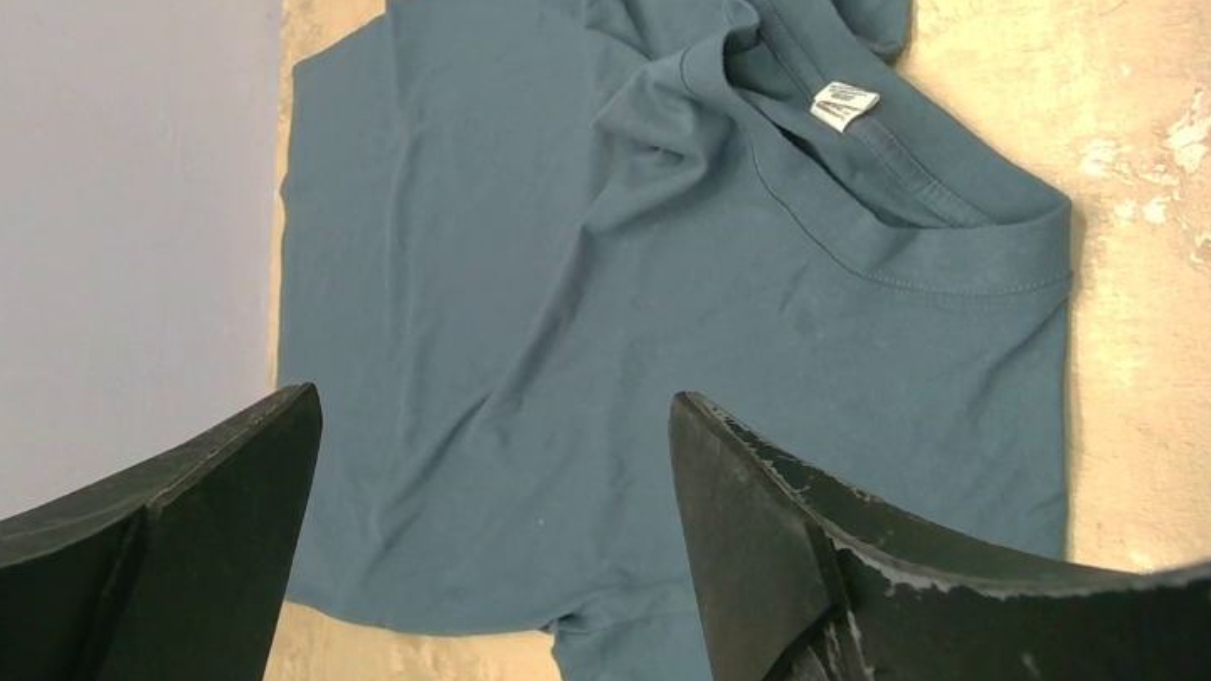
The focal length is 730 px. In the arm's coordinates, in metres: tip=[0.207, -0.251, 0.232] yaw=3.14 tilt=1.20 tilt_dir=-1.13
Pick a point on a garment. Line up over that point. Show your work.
Garment: pixel (596, 237)
Where the gripper would land: (898, 405)
Offset right in the picture ≈ -0.147 m
Offset up in the picture ≈ 0.091 m
Picture right, in the arm's axes = (cos(yaw), sin(yaw)) = (cos(3.14), sin(3.14)) = (-1.000, 0.002)
Picture up, in the arm's axes = (-sin(yaw), cos(yaw)) = (-0.002, -1.000)
Move = offset right · picture right + offset up · picture up = -0.147 · (-1.000, 0.002) + 0.091 · (-0.002, -1.000) = (0.147, -0.091) m
Goal = tip + move = (0.207, -0.251) + (0.147, -0.091) = (0.354, -0.342) m
Distance to move = √(0.147² + (-0.091)²) = 0.173 m
Lined up to begin with (within 0.02 m)? 0.173 ≥ 0.02, so no
